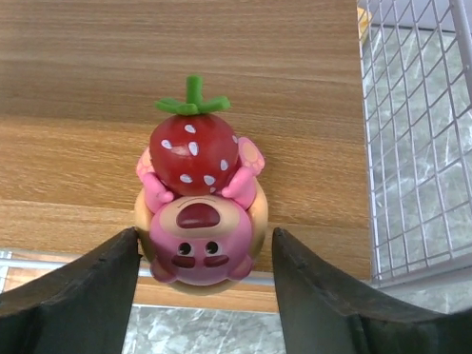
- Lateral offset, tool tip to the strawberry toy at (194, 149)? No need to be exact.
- 2 millimeters left
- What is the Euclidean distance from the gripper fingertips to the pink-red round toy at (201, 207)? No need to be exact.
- 25 millimeters
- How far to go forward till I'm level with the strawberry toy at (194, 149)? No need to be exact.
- 7 millimeters
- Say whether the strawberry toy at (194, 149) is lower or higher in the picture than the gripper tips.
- higher
